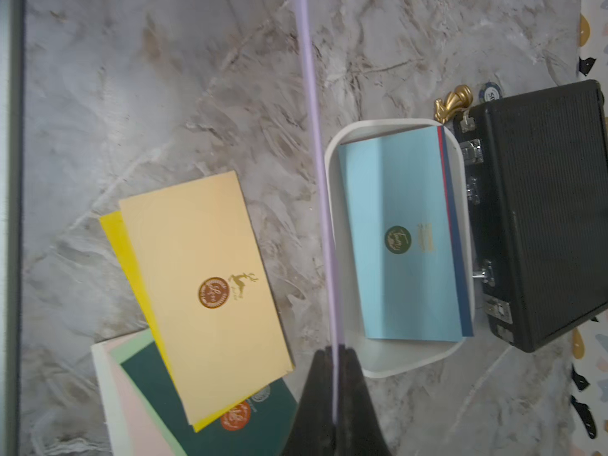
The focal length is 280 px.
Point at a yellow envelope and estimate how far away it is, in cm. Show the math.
Location: (207, 297)
Edges: (170, 187), (234, 405)
Size in pixels = sqrt((234 - 170)**2 + (405 - 187)**2) = 227 px
Actual size ~ 22.8 cm
Distance from the camera = focal length * actual size / size in pixels = 280 * 22.8 / 227 = 28.1 cm
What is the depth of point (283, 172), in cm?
32.0
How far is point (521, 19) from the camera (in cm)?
42.2
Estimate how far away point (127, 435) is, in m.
0.28
